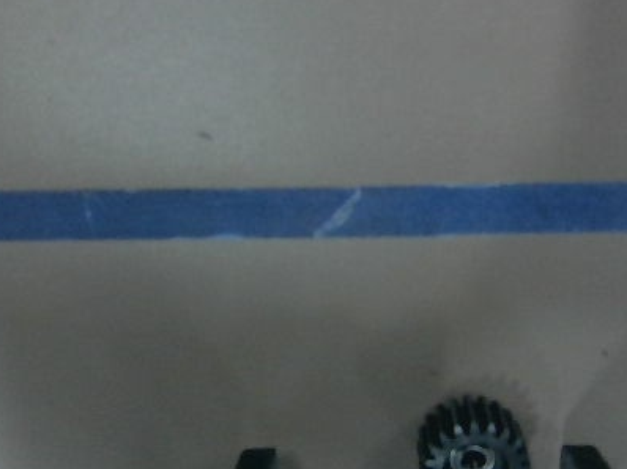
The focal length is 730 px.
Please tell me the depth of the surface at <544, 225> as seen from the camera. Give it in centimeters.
Approximately 13.7 cm.

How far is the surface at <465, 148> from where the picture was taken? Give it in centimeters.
Looks like 13.4 cm.

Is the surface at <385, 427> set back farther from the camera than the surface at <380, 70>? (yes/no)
yes

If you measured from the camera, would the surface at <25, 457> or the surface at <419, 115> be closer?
The surface at <419, 115> is closer to the camera.

